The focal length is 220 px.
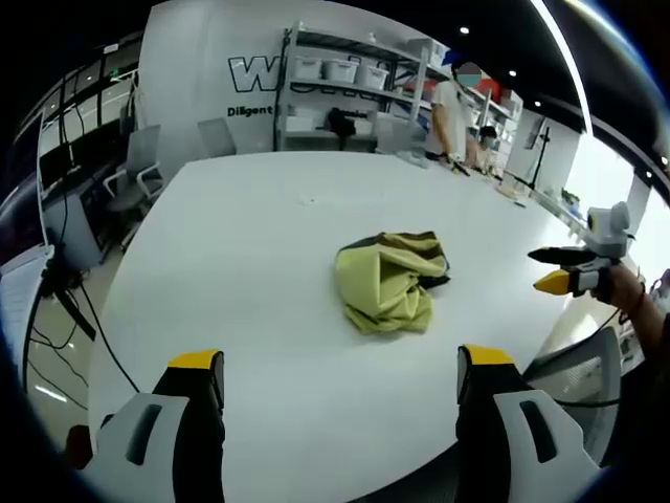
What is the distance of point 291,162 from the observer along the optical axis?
0.864m

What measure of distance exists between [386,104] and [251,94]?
1823 millimetres

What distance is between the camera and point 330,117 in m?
2.176

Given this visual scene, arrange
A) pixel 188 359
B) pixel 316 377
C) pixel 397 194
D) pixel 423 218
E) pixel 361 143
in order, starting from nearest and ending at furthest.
1. pixel 188 359
2. pixel 316 377
3. pixel 423 218
4. pixel 397 194
5. pixel 361 143

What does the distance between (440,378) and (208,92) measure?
9.350 feet

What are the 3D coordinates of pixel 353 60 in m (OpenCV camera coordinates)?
(0.170, -2.465, 2.083)

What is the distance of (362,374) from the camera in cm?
23.5

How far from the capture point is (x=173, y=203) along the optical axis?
0.501 m

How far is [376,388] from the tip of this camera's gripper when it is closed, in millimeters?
153

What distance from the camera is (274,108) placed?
214.6 cm

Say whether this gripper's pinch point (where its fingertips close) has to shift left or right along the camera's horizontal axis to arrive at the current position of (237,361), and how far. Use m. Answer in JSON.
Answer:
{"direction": "left", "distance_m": 0.121}

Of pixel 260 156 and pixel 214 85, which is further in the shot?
pixel 214 85

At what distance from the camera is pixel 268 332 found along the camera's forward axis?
26.4 cm

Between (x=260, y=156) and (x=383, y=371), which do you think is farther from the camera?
(x=260, y=156)

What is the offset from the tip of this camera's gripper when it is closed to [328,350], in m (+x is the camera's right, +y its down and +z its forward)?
(-0.012, 0.073, 0.134)

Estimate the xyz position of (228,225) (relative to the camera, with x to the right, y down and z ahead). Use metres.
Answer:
(-0.245, -0.055, 0.444)

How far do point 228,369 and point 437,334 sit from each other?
0.287 m

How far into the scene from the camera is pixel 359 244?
1.267 feet

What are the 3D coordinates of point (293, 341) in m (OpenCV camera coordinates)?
(-0.059, 0.114, 0.261)

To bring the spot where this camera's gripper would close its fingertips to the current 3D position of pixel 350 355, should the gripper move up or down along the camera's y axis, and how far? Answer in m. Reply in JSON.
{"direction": "down", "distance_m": 0.080}

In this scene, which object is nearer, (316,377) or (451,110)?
(316,377)

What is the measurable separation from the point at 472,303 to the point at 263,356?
0.356 meters

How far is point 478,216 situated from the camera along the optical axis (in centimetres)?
69.0

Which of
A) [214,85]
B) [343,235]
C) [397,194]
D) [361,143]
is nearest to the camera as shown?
[343,235]

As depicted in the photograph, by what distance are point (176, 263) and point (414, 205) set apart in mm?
643

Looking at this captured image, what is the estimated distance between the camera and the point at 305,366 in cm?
23.6

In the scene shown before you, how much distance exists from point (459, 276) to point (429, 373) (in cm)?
23.5
